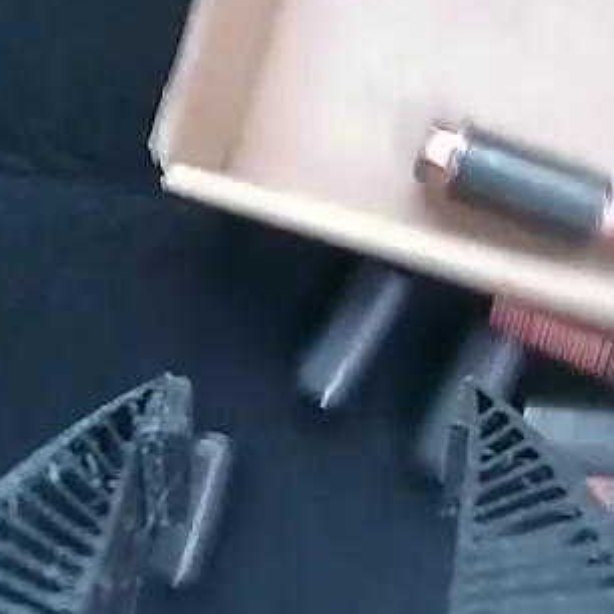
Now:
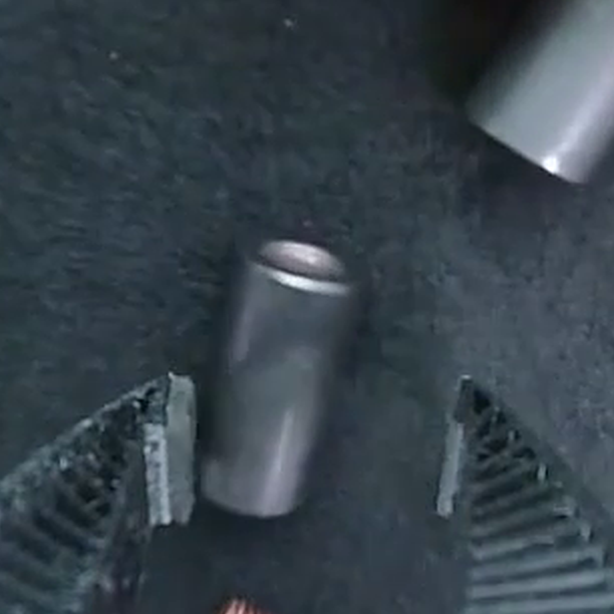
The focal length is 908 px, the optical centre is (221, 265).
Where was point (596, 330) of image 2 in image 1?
[361, 499]
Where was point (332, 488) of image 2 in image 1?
[219, 593]
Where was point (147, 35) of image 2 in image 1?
[140, 328]
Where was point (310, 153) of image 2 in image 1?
[215, 392]
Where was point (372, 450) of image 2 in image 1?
[242, 568]
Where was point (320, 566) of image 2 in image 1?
out of view
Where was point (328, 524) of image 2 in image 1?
out of view
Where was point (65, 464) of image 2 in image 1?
on the gripper
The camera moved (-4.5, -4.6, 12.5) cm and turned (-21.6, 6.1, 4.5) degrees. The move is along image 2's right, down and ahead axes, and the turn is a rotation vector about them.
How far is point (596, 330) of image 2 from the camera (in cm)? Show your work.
In image 1: (361, 499)
Lens distortion: small
Corrected for the turn = (361, 499) rotated by (21.6, -6.1, -4.5) degrees = (264, 143)
Shift in x = 264 - 596 = -332 px
Pixels from centre = 264 - 221 = 43 px
Depth = (focal length * move right - pixels from centre * move ahead) / shift = (908 * (-4.5) - 43 * 12.5) / (-332) = (-4086 - 537.5) / (-332) = -4623.5 / (-332) = 13.9 cm
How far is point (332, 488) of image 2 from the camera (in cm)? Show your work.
In image 1: (219, 593)
Lens distortion: small
Corrected for the turn = (219, 593) rotated by (21.6, -6.1, -4.5) degrees = (135, 241)
Shift in y = 241 - 488 = -247 px
Pixels from centre = 241 - 265 = -24 px
Depth = (focal length * move down - pixels from centre * move ahead) / shift = (908 * (-4.6) - (-24) * 12.5) / (-247) = (-4176.8 - (-300)) / (-247) = -3876.8 / (-247) = 15.7 cm
